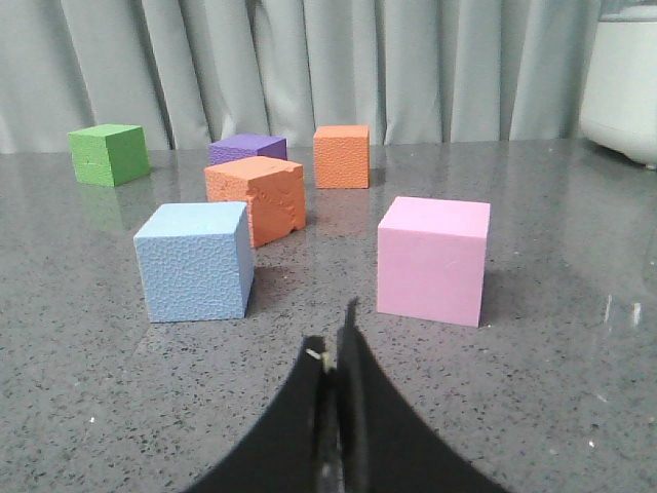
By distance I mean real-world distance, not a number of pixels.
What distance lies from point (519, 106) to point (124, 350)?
2.149 ft

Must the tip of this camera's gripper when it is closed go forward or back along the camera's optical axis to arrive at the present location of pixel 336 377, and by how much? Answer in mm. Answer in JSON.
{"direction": "back", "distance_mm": 20}

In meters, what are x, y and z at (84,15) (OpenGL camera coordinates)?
(-0.328, 0.298, -0.696)

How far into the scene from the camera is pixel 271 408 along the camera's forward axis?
8.3cm

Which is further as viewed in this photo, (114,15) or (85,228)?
(114,15)

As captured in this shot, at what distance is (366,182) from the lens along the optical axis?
1.854 feet

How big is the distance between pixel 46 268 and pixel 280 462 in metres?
0.396

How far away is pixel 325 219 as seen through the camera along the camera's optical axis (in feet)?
1.586

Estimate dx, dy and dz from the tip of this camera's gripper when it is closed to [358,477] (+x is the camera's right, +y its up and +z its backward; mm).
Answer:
(1, 0, 50)

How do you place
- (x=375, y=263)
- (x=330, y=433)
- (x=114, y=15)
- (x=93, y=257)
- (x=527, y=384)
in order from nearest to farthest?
(x=330, y=433), (x=527, y=384), (x=375, y=263), (x=93, y=257), (x=114, y=15)

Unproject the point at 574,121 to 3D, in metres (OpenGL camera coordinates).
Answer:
(0.371, 0.168, -0.760)

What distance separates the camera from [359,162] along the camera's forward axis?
0.556 meters

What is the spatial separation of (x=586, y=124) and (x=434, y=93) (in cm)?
20.5

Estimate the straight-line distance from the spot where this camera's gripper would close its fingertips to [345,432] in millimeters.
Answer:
24

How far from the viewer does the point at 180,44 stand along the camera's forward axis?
2.354 feet

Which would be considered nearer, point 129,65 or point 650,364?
point 650,364

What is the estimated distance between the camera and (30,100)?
753 mm

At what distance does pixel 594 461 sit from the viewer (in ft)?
0.690

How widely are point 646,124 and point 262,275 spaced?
1.527 ft

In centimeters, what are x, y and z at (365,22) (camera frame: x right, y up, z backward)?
(5.6, 29.4, -70.4)

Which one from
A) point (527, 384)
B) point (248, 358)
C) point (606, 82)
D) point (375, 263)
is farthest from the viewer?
point (606, 82)

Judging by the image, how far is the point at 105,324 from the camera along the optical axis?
324 millimetres

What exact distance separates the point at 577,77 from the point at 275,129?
44.6cm

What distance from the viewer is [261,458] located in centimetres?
6.9

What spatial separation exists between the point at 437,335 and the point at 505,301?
2.48 inches

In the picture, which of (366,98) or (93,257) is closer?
(93,257)

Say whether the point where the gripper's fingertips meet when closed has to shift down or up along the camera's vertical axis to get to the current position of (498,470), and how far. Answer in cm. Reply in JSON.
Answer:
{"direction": "down", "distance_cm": 6.4}
